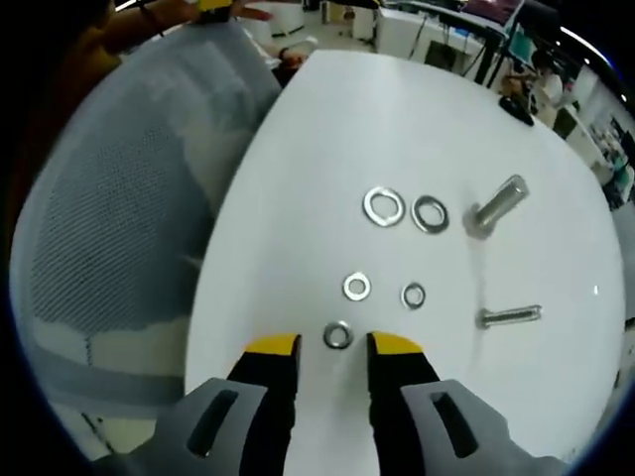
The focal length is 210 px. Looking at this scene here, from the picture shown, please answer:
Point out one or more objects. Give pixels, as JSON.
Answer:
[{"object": "mesh chair", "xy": [110, 228]}]

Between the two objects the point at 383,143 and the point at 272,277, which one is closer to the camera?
the point at 272,277

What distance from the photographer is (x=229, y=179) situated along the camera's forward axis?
187 millimetres

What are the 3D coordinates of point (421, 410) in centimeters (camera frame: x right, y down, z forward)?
(3.0, 5.3, 4.6)

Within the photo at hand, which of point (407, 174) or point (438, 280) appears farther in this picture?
point (407, 174)

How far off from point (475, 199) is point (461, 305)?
10.3cm

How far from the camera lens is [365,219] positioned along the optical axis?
0.509 feet

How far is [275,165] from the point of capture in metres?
0.178

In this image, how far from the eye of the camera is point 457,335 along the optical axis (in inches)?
4.71

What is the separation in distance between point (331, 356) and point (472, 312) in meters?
0.109

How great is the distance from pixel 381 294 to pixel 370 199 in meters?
0.073

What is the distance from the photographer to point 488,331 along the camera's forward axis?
11.7cm

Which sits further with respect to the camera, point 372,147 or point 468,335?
point 372,147

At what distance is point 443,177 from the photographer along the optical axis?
171 millimetres

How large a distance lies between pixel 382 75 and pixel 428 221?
275mm

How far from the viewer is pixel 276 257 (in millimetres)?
146

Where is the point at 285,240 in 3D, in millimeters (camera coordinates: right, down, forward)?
(-29, -2, 150)

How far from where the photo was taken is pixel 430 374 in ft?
0.215
